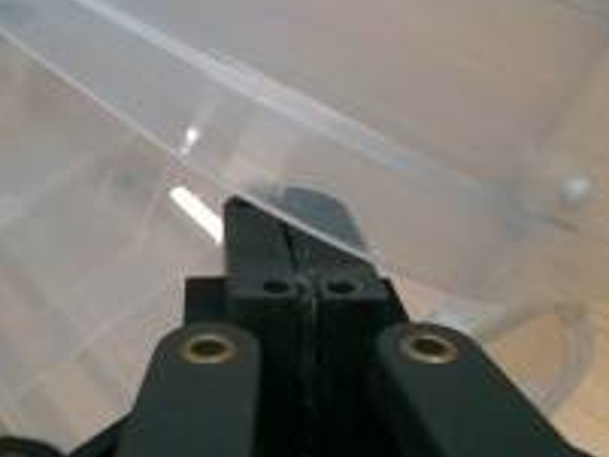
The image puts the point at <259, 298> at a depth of 3.1 inches.
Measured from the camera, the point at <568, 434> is 11.9 inches away.
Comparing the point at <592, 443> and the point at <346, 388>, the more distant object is the point at <592, 443>.
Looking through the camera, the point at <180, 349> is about 2.7 inches away.
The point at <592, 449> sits 11.7 inches from the camera.
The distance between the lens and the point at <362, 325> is 3.1 inches.
